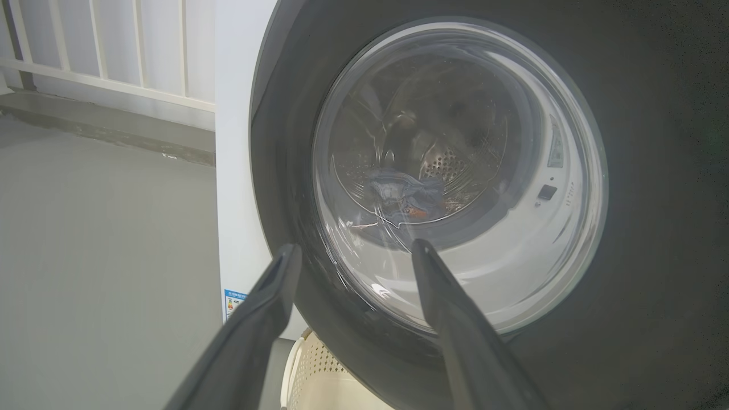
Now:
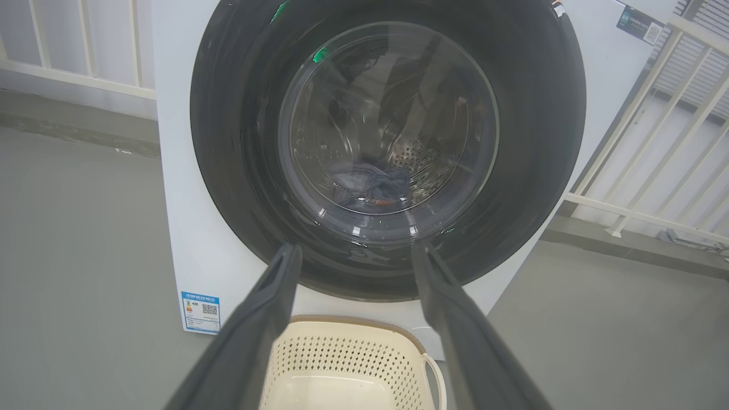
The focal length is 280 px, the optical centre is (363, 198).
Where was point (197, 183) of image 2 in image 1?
[245, 189]
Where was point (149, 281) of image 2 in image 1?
[191, 278]
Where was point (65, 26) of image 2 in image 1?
[121, 40]
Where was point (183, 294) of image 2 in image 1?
[226, 292]
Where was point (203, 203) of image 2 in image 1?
[249, 207]
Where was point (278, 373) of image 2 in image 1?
[310, 373]
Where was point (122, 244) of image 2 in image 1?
[168, 242]
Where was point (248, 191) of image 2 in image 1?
[291, 197]
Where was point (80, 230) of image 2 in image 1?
[130, 228]
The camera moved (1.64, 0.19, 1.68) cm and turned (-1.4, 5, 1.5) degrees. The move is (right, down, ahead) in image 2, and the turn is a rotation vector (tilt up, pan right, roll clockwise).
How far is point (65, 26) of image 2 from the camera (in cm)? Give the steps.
Same point in image 1: (121, 40)
Lens distortion: too large to triangulate
Depth: about 84.7 cm
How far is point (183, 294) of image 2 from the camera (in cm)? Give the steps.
Same point in image 1: (226, 292)
Lens distortion: small
Without the rotation = (226, 292) rotated by (1.4, -5, -1.5) degrees = (198, 293)
Disparity in x = 198 - 183 = 15 px
Pixels from centre = 198 - 363 = -165 px
Depth = (focal length * move right - pixels from centre * move ahead) / disparity = (280 * 1.64 - (-165) * 1.68) / 15 = (459.2 - (-277.2)) / 15 = 736.4 / 15 = 49.1 cm
